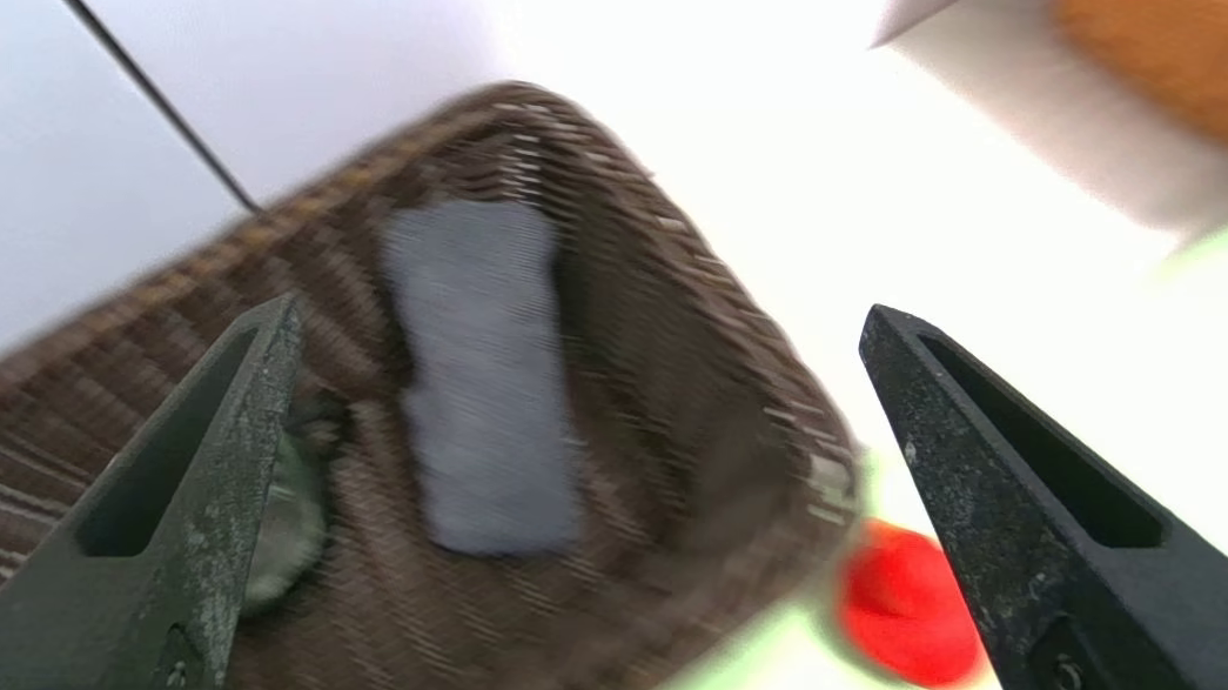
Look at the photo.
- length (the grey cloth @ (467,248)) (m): 0.126
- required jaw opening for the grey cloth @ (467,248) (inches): 2.1
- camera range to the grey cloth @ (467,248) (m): 0.270
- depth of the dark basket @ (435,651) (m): 0.280
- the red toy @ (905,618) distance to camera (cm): 23.9
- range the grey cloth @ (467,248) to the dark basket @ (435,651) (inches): 5.9
